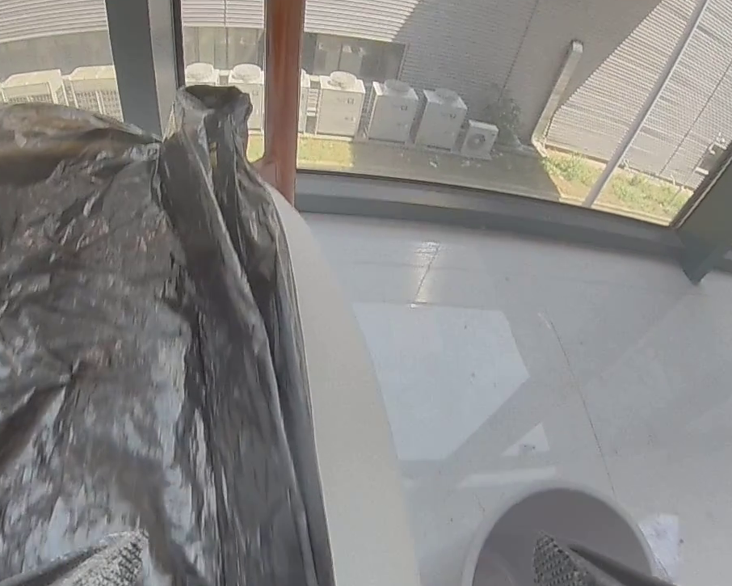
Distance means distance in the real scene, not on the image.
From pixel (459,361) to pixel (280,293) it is 63 centimeters.
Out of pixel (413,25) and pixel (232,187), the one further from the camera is pixel (413,25).
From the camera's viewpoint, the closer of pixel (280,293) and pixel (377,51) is pixel (280,293).
